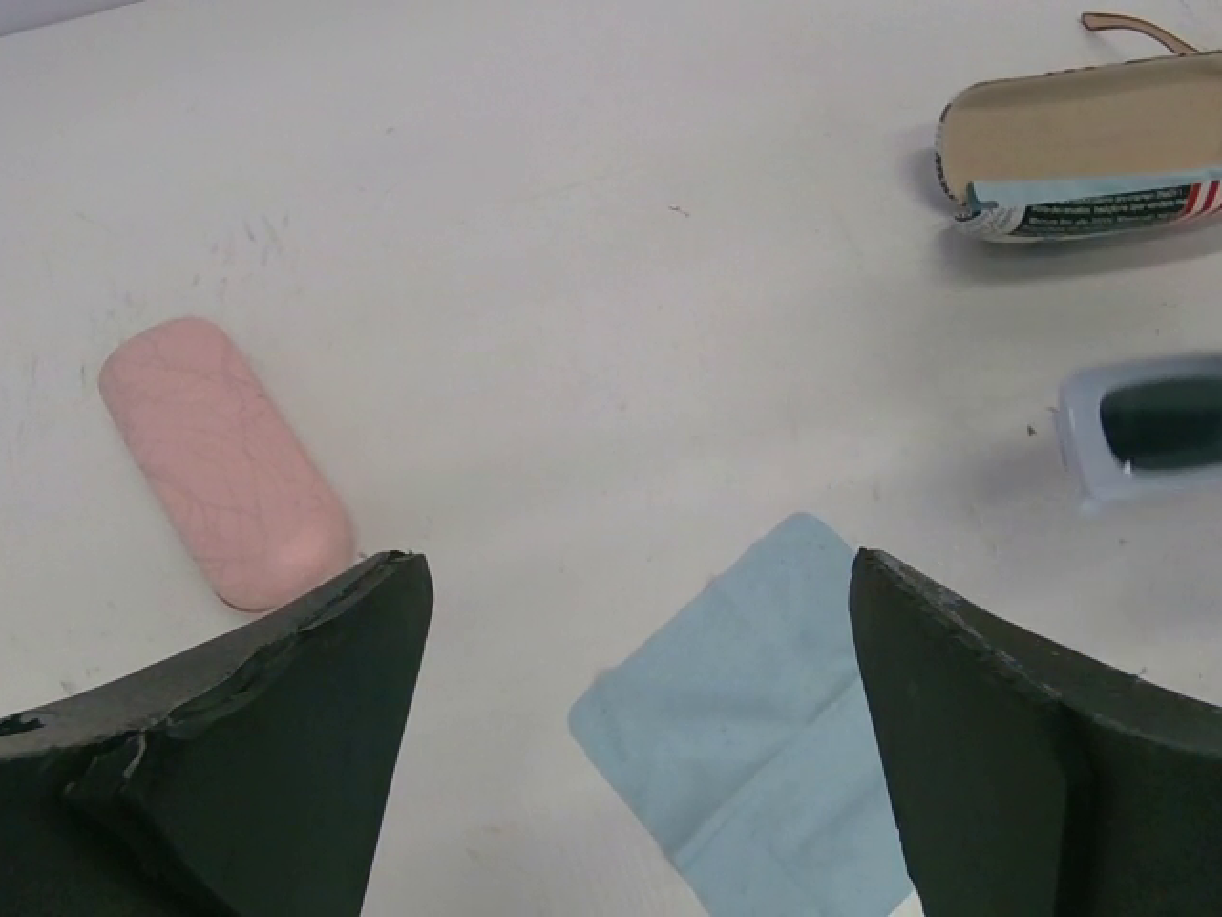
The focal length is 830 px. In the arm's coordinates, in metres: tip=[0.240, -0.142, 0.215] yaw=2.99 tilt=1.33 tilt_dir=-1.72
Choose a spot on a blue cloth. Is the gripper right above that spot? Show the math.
Blue cloth: at (724, 726)
Where the gripper would land: (660, 731)
Error right in the image ≈ 0.025 m
Error up in the image ≈ 0.002 m
Image right, in the arm's axes = (cos(yaw), sin(yaw)) = (cos(2.99), sin(2.99)) = (-0.989, 0.151)
Image up, in the arm's axes = (-sin(yaw), cos(yaw)) = (-0.151, -0.989)
Move = error right * image right + error up * image up = 0.025 * (-0.989, 0.151) + 0.002 * (-0.151, -0.989) = (-0.025, 0.002) m
Goal = tip + move = (0.240, -0.142) + (-0.025, 0.002) = (0.215, -0.140) m
Length of the move = sqrt((-0.025)^2 + 0.002^2) = 0.025 m
Lined up (within 0.02 m)? 0.025 >= 0.02, so no
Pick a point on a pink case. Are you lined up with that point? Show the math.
Pink case: at (235, 478)
Where the gripper would land: (660, 731)
Error right in the image ≈ -0.178 m
Error up in the image ≈ 0.099 m
Image right, in the arm's axes = (cos(yaw), sin(yaw)) = (cos(2.99), sin(2.99)) = (-0.989, 0.151)
Image up, in the arm's axes = (-sin(yaw), cos(yaw)) = (-0.151, -0.989)
Move = error right * image right + error up * image up = -0.178 * (-0.989, 0.151) + 0.099 * (-0.151, -0.989) = (0.161, -0.125) m
Goal = tip + move = (0.240, -0.142) + (0.161, -0.125) = (0.401, -0.267) m
Length of the move = sqrt(0.161^2 + (-0.125)^2) = 0.204 m
Lined up (within 0.02 m)? 0.204 >= 0.02, so no
